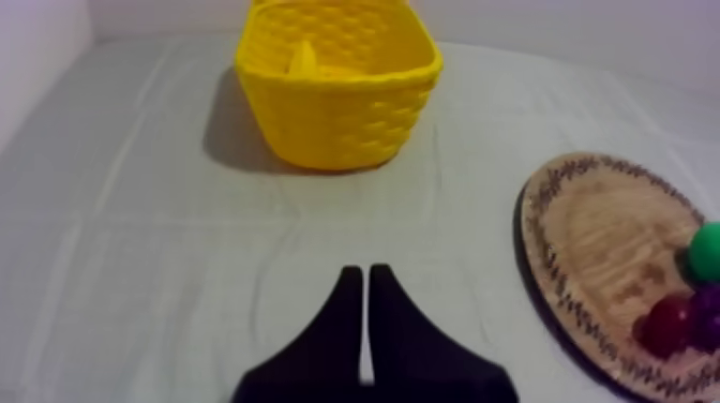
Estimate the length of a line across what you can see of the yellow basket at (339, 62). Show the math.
Real size ≈ 17.5 cm
Edges: (242, 85), (434, 85)
Apparent size = 434 - 242 = 192 px
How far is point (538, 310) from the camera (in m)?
0.323
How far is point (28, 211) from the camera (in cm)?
34.7
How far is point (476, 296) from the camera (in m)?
0.331
